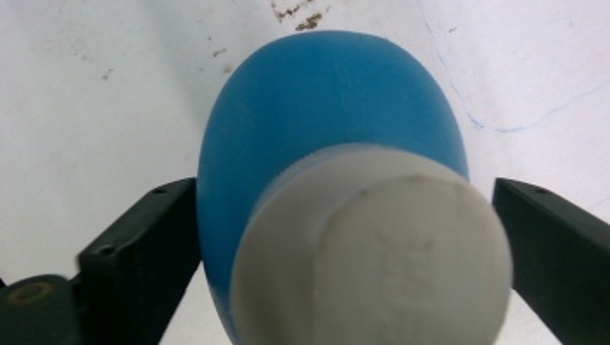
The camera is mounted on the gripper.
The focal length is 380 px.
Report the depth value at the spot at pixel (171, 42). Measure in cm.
21.4 cm

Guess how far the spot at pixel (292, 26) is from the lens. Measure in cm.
21.7 cm

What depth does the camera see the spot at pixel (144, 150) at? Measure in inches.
8.8 in

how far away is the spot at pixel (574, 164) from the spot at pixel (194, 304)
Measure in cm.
26.1 cm

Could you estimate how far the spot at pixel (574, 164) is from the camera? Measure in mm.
240 mm

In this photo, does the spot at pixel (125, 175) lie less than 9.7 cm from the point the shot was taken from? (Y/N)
N

